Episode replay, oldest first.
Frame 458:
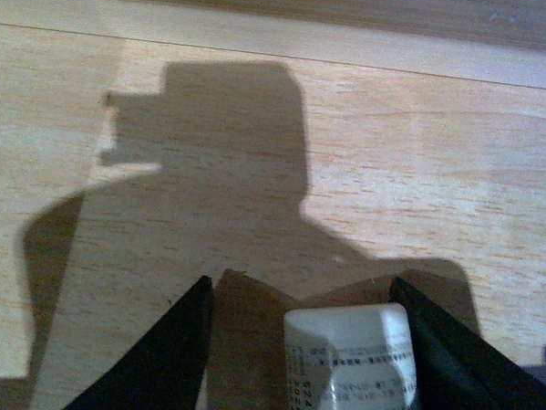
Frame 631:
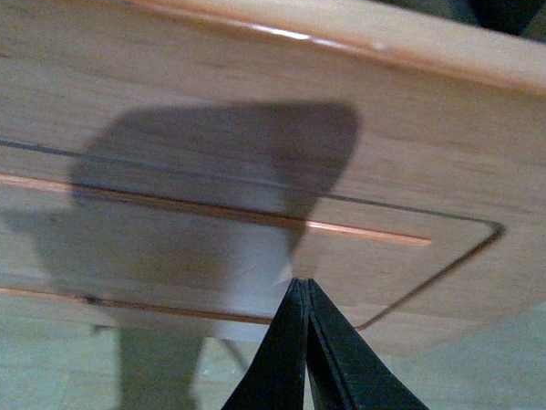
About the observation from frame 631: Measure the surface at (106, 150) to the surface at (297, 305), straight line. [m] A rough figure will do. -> Roughly 0.06 m.
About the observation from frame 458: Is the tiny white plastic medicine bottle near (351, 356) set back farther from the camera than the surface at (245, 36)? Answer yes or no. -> No.
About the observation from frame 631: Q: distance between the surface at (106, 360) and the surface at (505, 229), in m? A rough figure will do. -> Roughly 0.42 m.
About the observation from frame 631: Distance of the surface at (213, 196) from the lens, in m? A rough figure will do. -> Roughly 0.09 m.
